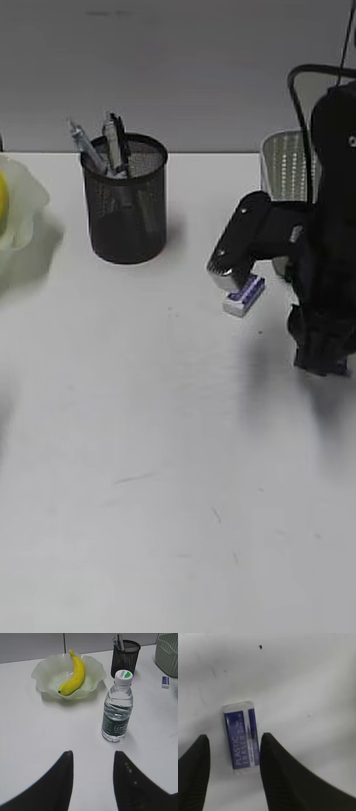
The blue-and-white eraser at (240, 738) sits 1.1 centimetres from the gripper's fingertips.
